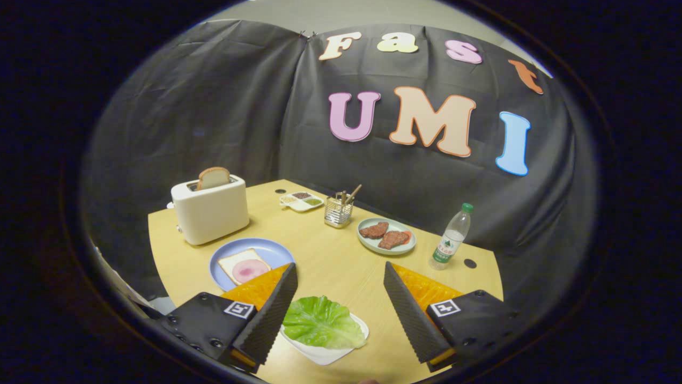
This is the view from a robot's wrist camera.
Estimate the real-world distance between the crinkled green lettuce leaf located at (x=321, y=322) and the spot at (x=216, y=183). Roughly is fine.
That's roughly 0.44 meters.
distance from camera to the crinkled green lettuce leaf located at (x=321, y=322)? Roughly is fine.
I'd say 0.23 meters.
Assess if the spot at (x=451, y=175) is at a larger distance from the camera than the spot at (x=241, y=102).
no
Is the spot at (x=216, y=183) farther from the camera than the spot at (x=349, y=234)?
no
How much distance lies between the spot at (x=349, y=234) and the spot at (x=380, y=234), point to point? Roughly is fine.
Approximately 0.10 meters.
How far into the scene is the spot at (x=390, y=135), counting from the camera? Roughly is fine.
0.72 meters or so.
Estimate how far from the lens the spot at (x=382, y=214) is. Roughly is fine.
Roughly 0.85 meters from the viewpoint.
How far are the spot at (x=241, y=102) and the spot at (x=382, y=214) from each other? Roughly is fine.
Best guess: 1.04 meters.
